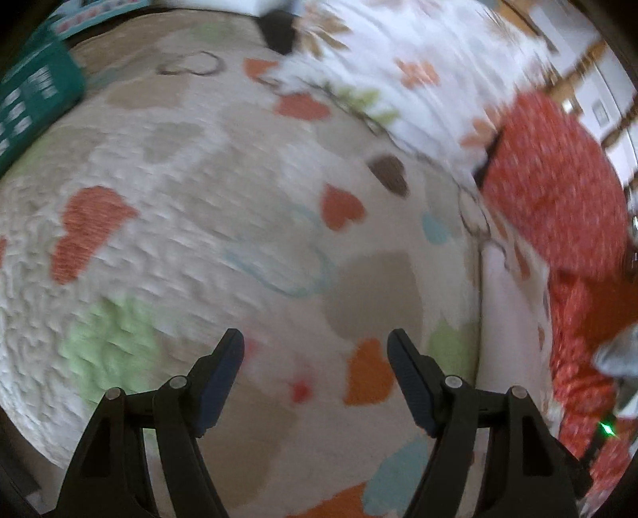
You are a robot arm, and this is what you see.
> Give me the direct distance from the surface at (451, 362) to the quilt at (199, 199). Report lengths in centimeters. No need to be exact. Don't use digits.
Thirty centimetres.
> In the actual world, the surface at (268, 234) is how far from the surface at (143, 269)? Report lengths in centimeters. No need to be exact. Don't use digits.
Eleven centimetres.
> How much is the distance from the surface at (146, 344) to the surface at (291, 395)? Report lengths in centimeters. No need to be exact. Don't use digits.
Eleven centimetres.
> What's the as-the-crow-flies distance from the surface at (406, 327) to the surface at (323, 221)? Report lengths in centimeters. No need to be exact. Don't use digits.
Thirteen centimetres.
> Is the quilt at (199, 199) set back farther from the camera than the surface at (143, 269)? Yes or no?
Yes.
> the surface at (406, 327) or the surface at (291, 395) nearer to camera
The surface at (291, 395).
